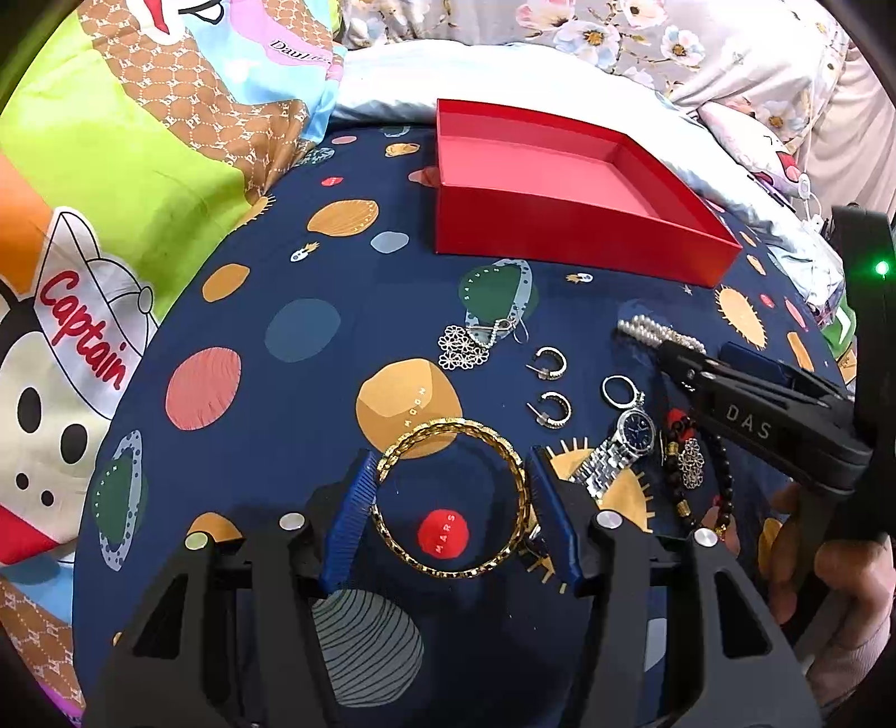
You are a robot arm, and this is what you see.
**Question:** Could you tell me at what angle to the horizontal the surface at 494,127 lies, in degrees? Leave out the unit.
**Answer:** 79

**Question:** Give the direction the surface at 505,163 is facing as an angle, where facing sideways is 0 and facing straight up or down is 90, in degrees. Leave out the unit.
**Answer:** 88

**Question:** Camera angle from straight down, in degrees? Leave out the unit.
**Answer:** 34

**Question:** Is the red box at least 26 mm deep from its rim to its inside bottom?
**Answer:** yes

